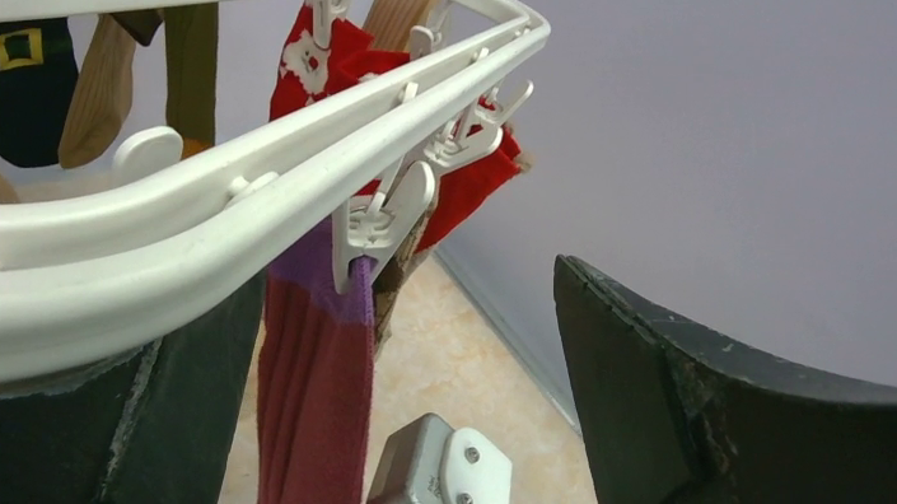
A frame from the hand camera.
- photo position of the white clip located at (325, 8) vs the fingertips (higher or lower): higher
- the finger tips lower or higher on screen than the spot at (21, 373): higher
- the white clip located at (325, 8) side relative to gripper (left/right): left
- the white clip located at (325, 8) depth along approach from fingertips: 24 cm
